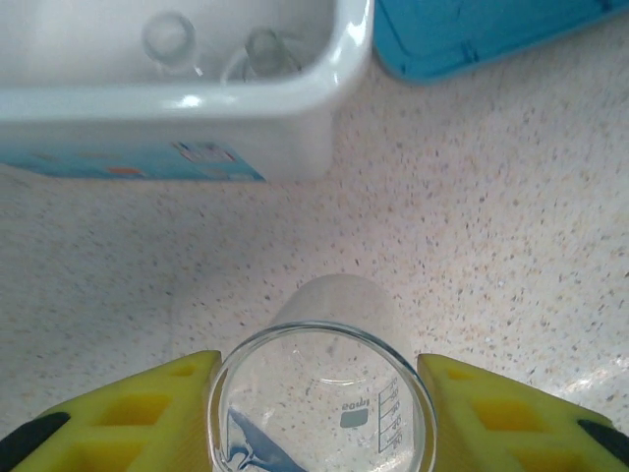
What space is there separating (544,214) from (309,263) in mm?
177

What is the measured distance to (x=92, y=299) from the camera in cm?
30.8

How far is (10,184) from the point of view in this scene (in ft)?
1.09

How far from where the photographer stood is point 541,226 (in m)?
0.28

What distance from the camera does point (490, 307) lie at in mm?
272

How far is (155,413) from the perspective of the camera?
7.0 cm

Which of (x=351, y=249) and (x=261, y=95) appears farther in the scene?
(x=351, y=249)

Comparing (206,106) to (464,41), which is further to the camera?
(464,41)

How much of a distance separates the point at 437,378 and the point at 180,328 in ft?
0.85

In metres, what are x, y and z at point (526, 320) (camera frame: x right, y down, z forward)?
(0.150, 0.060, 0.268)

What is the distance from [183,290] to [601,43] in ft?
1.23

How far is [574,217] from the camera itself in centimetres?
27.5

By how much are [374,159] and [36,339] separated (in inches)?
12.18

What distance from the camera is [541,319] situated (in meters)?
0.27

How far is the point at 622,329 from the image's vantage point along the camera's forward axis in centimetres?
26.0

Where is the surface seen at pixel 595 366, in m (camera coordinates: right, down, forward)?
(0.192, 0.089, 0.258)

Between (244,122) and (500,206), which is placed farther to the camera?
(500,206)
